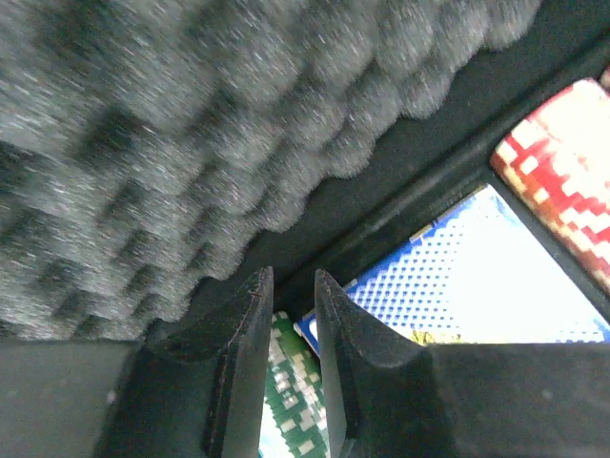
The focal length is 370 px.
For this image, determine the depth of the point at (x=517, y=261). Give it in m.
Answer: 0.133
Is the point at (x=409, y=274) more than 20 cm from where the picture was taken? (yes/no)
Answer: No
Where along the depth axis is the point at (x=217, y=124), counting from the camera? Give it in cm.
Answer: 10.1
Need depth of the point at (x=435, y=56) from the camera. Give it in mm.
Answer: 120
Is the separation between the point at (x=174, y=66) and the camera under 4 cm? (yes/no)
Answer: No
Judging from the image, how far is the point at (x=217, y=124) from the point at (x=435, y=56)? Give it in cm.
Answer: 7.4
